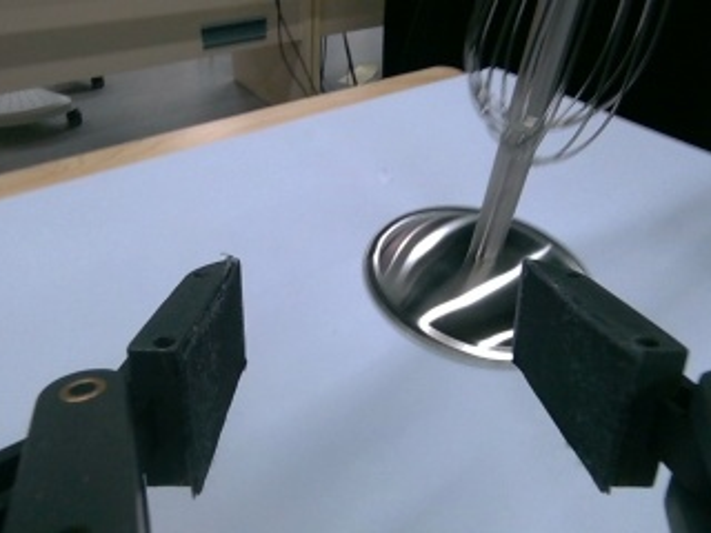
less depth (the spot at (632, 376) vs the spot at (625, 505)): The spot at (632, 376)
depth of the spot at (189, 116): 71.5 inches
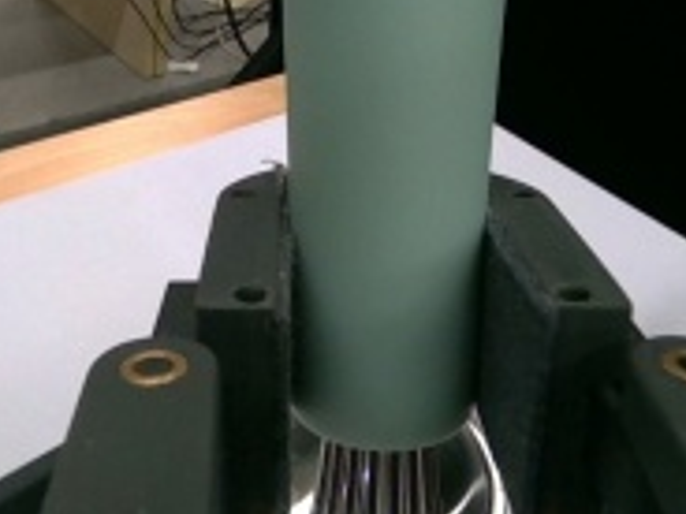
less depth (the spot at (233, 247) vs the spot at (61, 273)): The spot at (233, 247)
depth of the spot at (549, 500): 3.4 inches
